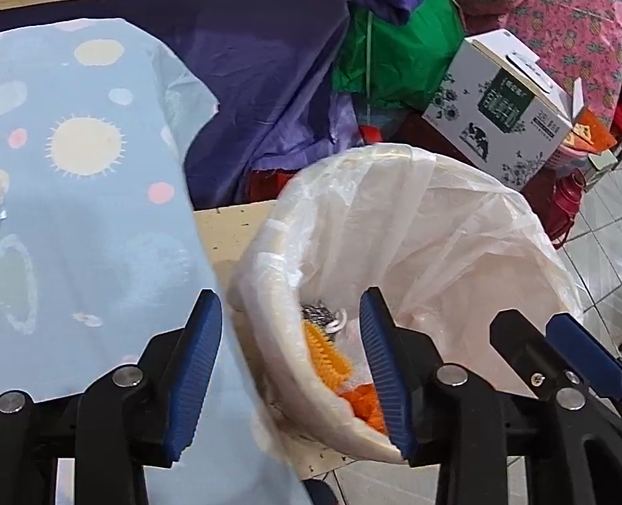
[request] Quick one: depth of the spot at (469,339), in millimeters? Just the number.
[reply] 396
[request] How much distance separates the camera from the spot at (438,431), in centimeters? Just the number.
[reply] 7.4
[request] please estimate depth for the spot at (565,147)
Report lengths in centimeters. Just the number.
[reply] 78.9
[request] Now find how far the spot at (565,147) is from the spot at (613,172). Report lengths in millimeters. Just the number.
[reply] 1699
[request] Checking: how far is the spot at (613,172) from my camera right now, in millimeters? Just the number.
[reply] 1934
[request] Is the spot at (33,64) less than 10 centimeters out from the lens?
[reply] no
